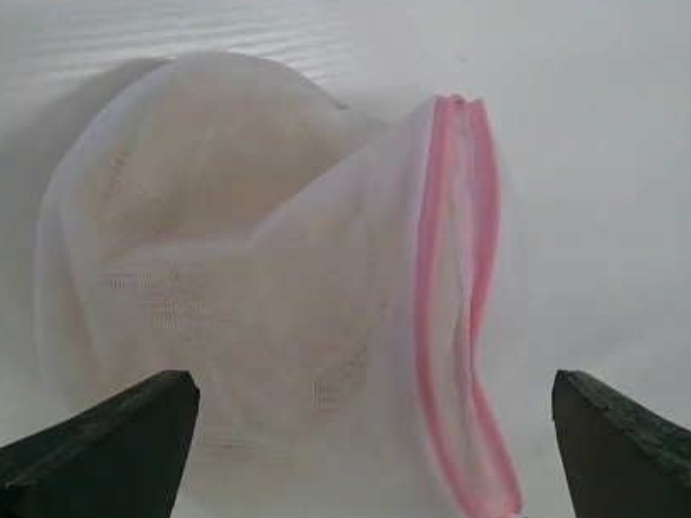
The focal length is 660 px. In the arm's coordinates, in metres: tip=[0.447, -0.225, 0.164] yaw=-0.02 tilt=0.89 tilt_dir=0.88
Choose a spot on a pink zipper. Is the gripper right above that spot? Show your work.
Pink zipper: at (491, 510)
Where the gripper would land: (206, 305)
Offset right in the image ≈ 0.067 m
Offset up in the image ≈ -0.070 m
Image right, in the arm's axes = (cos(yaw), sin(yaw)) = (cos(-0.02), sin(-0.02)) = (1.000, -0.020)
Image up, in the arm's axes = (-sin(yaw), cos(yaw)) = (0.020, 1.000)
Move = offset right × image right + offset up × image up = 0.067 × (1.000, -0.020) + (-0.070) × (0.020, 1.000) = (0.066, -0.071) m
New position = tip + move = (0.447, -0.225) + (0.066, -0.071) = (0.513, -0.296) m
Length of the move = √(0.066² + (-0.071)²) = 0.097 m
Lined up (within 0.02 m)? 0.097 ≥ 0.02, so no
